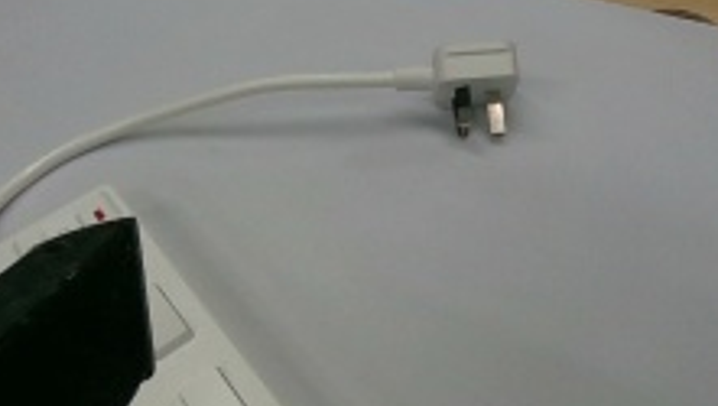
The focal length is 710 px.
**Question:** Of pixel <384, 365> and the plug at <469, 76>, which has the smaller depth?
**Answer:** Closer: pixel <384, 365>

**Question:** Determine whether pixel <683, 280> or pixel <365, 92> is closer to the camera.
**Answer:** Pixel <683, 280>, by the look of it.

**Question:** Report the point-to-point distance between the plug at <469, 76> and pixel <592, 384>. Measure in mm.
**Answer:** My estimate is 133 millimeters.

